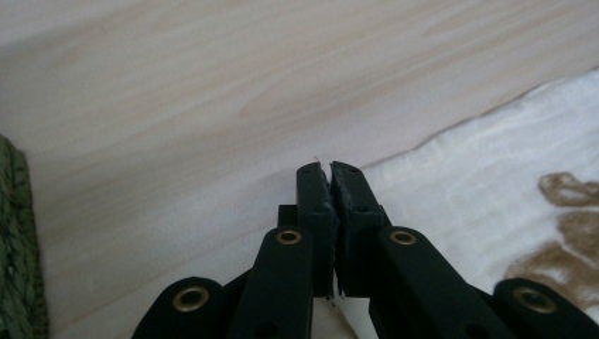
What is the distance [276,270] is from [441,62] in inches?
5.18

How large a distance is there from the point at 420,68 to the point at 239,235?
0.111 m

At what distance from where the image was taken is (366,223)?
77mm

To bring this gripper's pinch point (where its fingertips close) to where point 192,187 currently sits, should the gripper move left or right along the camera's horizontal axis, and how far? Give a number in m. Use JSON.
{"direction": "left", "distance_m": 0.052}

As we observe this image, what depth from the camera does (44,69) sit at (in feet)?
0.485

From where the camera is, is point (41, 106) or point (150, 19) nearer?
point (41, 106)

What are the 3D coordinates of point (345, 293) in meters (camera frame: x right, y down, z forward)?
(0.012, 0.033, 0.081)

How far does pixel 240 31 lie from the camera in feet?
0.508

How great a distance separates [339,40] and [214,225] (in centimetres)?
10.6

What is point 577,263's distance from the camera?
109 mm

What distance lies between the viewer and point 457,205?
118mm

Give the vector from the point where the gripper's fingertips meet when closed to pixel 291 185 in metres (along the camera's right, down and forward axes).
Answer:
(-0.013, -0.001, 0.008)

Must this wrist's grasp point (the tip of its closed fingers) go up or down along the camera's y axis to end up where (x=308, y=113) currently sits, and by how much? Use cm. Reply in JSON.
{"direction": "up", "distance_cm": 3.2}

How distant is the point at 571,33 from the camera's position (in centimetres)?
15.2

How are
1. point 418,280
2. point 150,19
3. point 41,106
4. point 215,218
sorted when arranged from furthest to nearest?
point 150,19 → point 41,106 → point 215,218 → point 418,280

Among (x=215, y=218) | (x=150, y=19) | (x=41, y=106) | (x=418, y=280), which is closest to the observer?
(x=418, y=280)

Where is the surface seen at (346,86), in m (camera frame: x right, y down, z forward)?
(0.022, -0.038, 0.140)

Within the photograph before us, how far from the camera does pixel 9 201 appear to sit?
108 mm

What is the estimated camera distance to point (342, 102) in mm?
137

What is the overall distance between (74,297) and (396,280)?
0.366 feet

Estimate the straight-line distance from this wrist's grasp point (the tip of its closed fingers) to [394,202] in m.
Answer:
0.028

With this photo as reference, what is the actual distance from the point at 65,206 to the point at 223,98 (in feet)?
0.254

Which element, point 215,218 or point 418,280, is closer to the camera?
point 418,280

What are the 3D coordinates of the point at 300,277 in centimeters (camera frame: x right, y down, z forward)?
(0.0, 2.1, 6.0)

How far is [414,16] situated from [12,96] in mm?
200

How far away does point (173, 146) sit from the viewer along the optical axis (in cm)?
13.0

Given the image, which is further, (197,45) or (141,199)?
(197,45)
